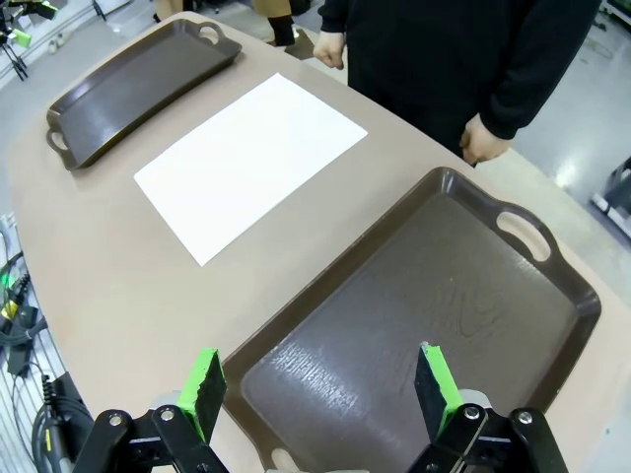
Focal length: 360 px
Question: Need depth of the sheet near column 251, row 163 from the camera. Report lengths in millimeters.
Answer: 492 mm

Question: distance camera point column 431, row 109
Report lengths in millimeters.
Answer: 636 mm

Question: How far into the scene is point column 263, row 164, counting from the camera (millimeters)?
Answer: 489 mm

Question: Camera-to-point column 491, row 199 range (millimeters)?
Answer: 411 mm

